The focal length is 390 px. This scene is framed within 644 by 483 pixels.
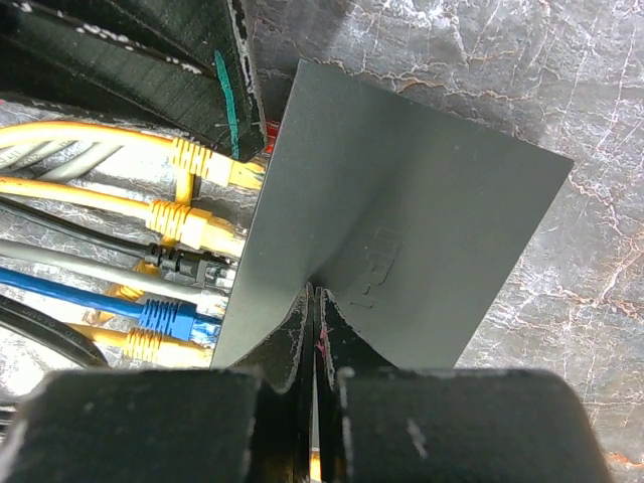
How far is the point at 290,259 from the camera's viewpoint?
14.4 cm

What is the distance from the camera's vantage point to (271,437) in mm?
44

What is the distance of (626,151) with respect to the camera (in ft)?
0.519

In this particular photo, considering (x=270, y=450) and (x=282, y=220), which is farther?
(x=282, y=220)

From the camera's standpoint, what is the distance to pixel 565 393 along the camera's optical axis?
33mm

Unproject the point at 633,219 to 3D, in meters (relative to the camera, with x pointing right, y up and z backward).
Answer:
(0.137, 0.010, -0.170)

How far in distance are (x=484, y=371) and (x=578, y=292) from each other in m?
0.186

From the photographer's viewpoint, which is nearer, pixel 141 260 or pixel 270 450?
pixel 270 450

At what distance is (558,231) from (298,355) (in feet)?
0.469

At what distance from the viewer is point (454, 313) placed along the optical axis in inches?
6.16

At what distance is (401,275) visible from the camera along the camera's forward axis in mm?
148

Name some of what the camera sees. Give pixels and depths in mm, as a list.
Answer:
- blue plug [166,317]: 161 mm

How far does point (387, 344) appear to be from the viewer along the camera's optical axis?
0.162m

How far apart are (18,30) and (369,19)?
0.104 metres

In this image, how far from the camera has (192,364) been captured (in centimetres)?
17.3

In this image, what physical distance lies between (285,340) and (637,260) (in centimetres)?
17.6

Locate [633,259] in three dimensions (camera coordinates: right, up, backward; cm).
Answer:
(14.3, -0.8, -17.8)

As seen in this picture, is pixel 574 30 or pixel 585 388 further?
pixel 585 388
